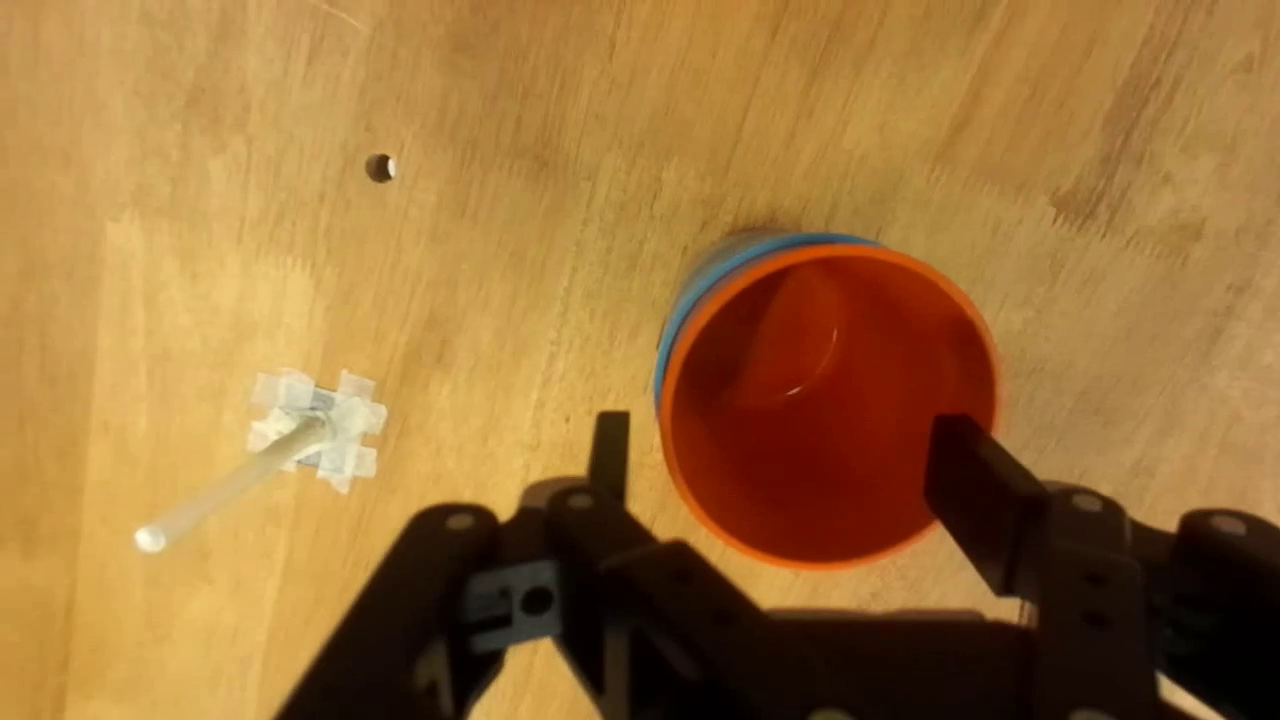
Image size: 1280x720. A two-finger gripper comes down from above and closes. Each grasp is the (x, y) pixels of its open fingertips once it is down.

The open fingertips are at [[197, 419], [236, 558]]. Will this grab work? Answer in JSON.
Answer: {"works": true}

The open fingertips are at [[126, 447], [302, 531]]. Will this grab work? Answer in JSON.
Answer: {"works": true}

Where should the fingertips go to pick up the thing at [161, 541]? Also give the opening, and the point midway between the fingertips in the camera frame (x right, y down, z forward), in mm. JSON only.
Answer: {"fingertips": [[142, 510], [299, 485]], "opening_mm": 46, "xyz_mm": [-119, 38, 206]}

